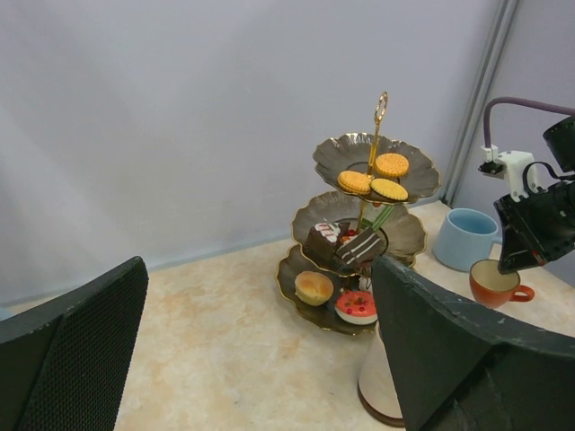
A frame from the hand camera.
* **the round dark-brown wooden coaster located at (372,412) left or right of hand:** right
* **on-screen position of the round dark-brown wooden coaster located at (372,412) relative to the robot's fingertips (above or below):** below
